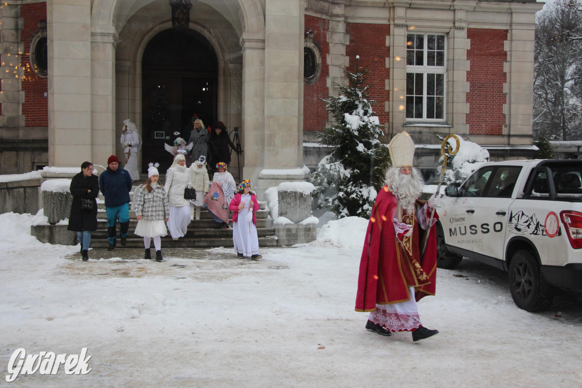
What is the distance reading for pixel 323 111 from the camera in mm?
16031

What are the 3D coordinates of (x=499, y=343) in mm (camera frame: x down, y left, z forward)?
(1415, -1968, 5207)

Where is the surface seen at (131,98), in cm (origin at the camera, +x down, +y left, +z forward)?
(-257, 428, 1479)

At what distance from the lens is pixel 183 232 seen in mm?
10258

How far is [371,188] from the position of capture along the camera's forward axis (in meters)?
12.7

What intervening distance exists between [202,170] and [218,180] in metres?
0.45

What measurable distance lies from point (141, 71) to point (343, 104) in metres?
5.78

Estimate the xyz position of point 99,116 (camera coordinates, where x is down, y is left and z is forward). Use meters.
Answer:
(-1.64, 4.08, 11.71)

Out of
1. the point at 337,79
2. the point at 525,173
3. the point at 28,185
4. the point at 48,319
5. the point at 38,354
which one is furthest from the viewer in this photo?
the point at 337,79

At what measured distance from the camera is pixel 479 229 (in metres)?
7.43

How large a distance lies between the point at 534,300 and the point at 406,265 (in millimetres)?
1893

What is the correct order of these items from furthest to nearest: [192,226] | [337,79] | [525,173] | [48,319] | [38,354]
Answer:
[337,79], [192,226], [525,173], [48,319], [38,354]

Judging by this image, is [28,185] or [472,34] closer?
[28,185]

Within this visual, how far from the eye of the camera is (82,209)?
9.26 meters

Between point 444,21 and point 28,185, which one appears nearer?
point 28,185

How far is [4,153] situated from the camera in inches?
610

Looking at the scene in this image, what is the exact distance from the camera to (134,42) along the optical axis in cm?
1464

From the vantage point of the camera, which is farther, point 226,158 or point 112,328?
point 226,158

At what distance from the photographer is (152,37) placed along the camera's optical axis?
14.9 metres

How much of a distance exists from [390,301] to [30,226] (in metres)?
8.18

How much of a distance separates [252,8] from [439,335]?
29.3 feet

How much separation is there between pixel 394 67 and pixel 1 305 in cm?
1331

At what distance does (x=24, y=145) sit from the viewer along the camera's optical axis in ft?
50.9
